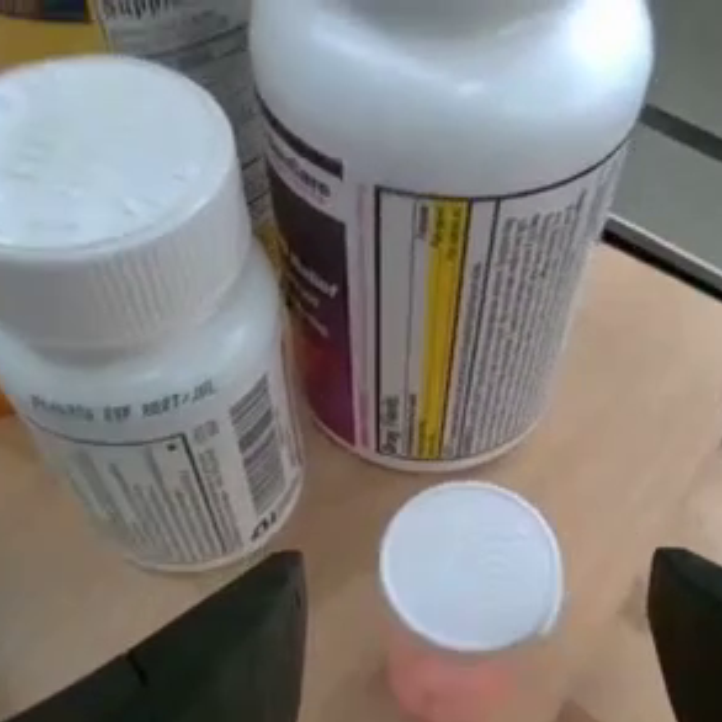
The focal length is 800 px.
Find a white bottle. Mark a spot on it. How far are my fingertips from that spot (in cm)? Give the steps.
Where the fingertips would meet: at (493, 581), depth ~ 10.9 cm
White bottle: at (80, 173), depth ~ 10.8 cm
Forward = object depth - fingertip depth = 10.8 - 10.9 = -0.1 cm
Right of the fingertips ~ -5.6 cm
Down from the fingertips ~ -5.5 cm
Total distance = sqrt(forward**2 + right**2 + down**2) = sqrt((-0.1)**2 + (-5.6)**2 + (-5.5)**2) = 7.8 cm
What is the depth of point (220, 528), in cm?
16.2
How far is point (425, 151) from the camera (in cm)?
11.5
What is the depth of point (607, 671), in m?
0.216
